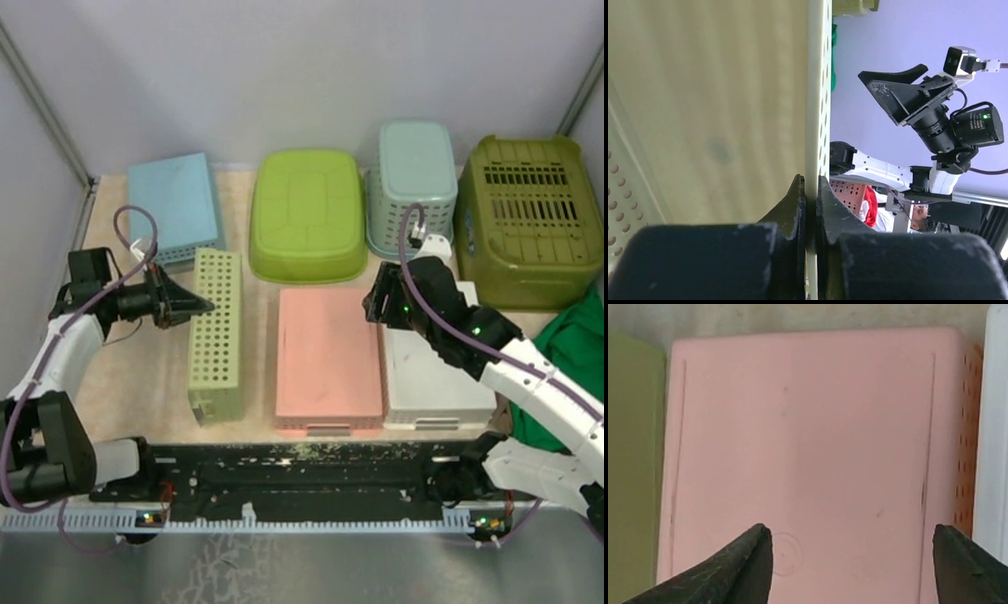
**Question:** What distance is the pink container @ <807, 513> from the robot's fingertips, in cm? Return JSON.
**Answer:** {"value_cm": 12.6}

